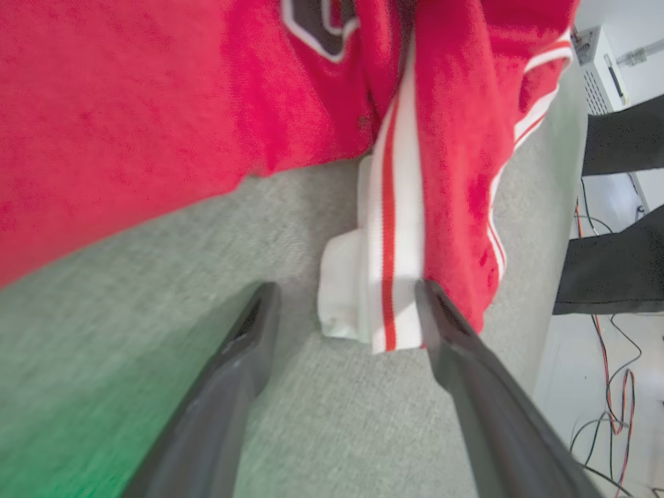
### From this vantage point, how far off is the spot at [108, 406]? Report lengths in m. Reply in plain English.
Its depth is about 0.092 m.

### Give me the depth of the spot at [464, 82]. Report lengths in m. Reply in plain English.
Its depth is about 0.111 m.

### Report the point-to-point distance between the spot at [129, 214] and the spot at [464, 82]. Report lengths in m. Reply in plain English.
Roughly 0.112 m.

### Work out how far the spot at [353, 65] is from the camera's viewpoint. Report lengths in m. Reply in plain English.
Around 0.125 m.

